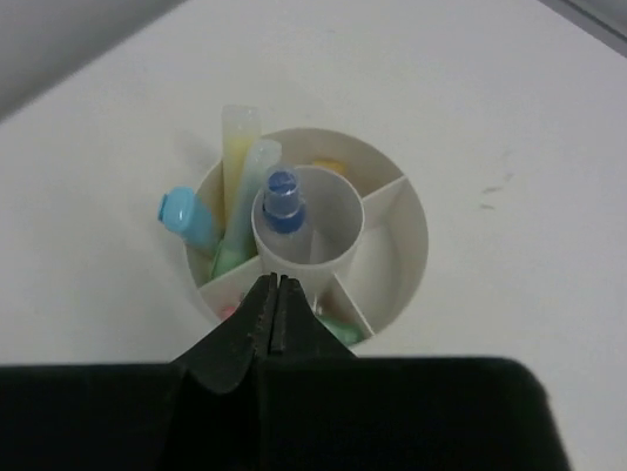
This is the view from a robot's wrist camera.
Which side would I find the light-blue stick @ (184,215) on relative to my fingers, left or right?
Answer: For alignment with the light-blue stick @ (184,215), the direction of travel is left.
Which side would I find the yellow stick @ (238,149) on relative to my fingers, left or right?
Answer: For alignment with the yellow stick @ (238,149), the direction of travel is left.
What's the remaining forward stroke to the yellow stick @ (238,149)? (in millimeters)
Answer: The fingertips would come level with the yellow stick @ (238,149) after a forward move of 136 mm.
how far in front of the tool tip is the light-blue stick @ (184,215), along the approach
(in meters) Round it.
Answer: Measured along the approach axis, the fingertips are short of the light-blue stick @ (184,215) by 0.07 m.
